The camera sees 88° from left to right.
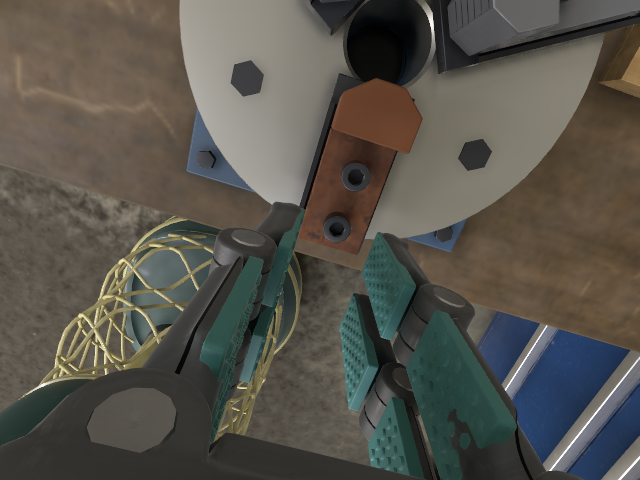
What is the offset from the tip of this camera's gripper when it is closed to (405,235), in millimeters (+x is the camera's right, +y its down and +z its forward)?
(51, -23, 74)

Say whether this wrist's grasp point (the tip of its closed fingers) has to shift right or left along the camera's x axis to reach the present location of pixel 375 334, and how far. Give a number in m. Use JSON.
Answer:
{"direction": "right", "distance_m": 0.019}

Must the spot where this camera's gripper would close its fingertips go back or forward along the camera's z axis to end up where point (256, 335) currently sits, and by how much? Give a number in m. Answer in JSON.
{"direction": "back", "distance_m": 0.026}

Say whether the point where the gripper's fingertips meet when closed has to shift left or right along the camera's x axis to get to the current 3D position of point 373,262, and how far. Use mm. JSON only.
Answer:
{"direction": "right", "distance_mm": 20}

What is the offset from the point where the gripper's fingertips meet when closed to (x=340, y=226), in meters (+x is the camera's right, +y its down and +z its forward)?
(0.009, -0.027, 0.031)

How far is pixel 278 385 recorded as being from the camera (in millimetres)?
1367

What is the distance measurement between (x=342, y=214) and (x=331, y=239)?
13 mm

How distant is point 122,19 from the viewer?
239mm

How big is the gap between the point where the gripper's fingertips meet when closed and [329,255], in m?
0.172

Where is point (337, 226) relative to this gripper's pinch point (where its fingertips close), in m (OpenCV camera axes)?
(0.007, -0.027, 0.031)

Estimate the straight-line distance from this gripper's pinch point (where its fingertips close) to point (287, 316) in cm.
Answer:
92.5

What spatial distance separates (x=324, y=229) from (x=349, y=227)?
1.2 cm

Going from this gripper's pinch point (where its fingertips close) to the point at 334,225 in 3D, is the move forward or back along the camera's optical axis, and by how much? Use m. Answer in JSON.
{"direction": "forward", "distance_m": 0.031}

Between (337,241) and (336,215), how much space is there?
0.012 m

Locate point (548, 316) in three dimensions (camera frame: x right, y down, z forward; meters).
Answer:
(0.218, 0.073, 0.316)

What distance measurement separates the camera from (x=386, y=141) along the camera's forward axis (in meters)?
0.130

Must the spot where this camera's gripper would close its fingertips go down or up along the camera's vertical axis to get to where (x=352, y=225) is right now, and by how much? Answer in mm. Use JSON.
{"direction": "up", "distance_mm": 28}

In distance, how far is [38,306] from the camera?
1.260 metres

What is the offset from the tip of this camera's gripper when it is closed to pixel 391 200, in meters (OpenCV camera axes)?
(0.041, -0.043, 0.067)

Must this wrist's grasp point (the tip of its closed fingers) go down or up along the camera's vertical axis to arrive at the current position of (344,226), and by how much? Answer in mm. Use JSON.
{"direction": "up", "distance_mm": 27}
